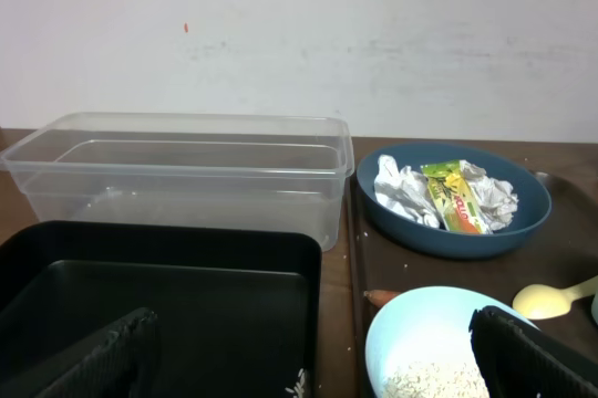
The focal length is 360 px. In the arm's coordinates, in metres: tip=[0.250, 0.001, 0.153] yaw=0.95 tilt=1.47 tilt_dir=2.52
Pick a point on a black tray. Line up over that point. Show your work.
Black tray: pixel (227, 282)
Where the gripper would land: below the image
Gap right in the image ~ -0.073 m
Gap up in the image ~ 0.172 m
Image right, in the arm's axes = (cos(yaw), sin(yaw)) = (cos(0.95), sin(0.95)) = (0.582, 0.813)
Image up, in the arm's axes = (-sin(yaw), cos(yaw)) = (-0.813, 0.582)
Move = gap right * image right + gap up * image up = -0.073 * (0.582, 0.813) + 0.172 * (-0.813, 0.582) = (-0.182, 0.041) m
New position = tip + move = (0.250, 0.001) + (-0.182, 0.041) = (0.068, 0.042) m
Length of the move = sqrt((-0.182)**2 + 0.041**2) = 0.187 m
Lined up before the move (within 0.02 m)? 0.187 >= 0.02, so no
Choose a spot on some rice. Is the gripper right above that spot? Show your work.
Rice: pixel (436, 379)
Where the gripper would land: below the image
Gap right in the image ~ 0.089 m
Gap up in the image ~ 0.076 m
Image right, in the arm's axes = (cos(yaw), sin(yaw)) = (cos(0.95), sin(0.95)) = (0.582, 0.813)
Image up, in the arm's axes = (-sin(yaw), cos(yaw)) = (-0.813, 0.582)
Move = gap right * image right + gap up * image up = 0.089 * (0.582, 0.813) + 0.076 * (-0.813, 0.582) = (-0.010, 0.117) m
New position = tip + move = (0.250, 0.001) + (-0.010, 0.117) = (0.240, 0.118) m
Length of the move = sqrt((-0.010)**2 + 0.117**2) = 0.117 m
Lined up (within 0.02 m)? 0.117 >= 0.02, so no
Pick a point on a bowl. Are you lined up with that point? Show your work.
Bowl: pixel (434, 241)
Where the gripper would land: below the image
Gap right in the image ~ 0.119 m
Gap up in the image ~ 0.205 m
Image right, in the arm's axes = (cos(yaw), sin(yaw)) = (cos(0.95), sin(0.95)) = (0.582, 0.813)
Image up, in the arm's axes = (-sin(yaw), cos(yaw)) = (-0.813, 0.582)
Move = gap right * image right + gap up * image up = 0.119 * (0.582, 0.813) + 0.205 * (-0.813, 0.582) = (-0.097, 0.216) m
New position = tip + move = (0.250, 0.001) + (-0.097, 0.216) = (0.153, 0.217) m
Length of the move = sqrt((-0.097)**2 + 0.216**2) = 0.237 m
Lined up (within 0.02 m)? 0.237 >= 0.02, so no
